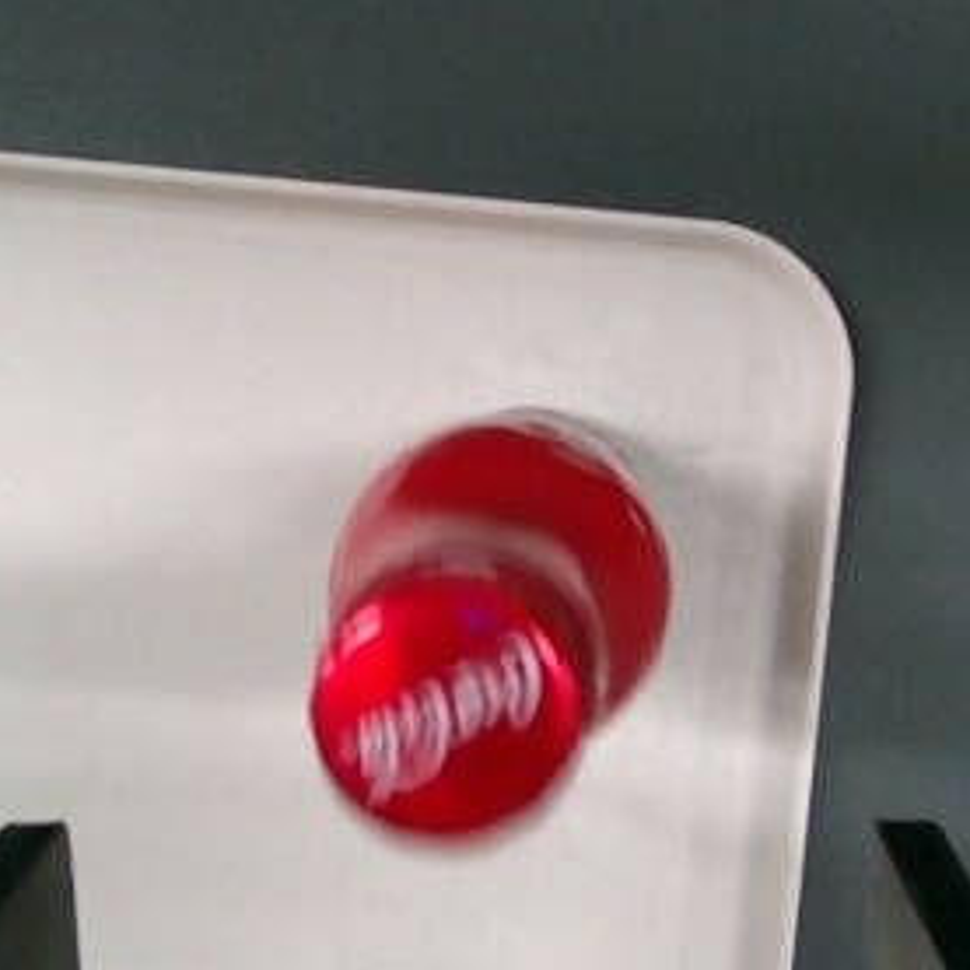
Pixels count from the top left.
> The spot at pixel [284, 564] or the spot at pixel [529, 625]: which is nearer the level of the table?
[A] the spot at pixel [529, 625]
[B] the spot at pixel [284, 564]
B
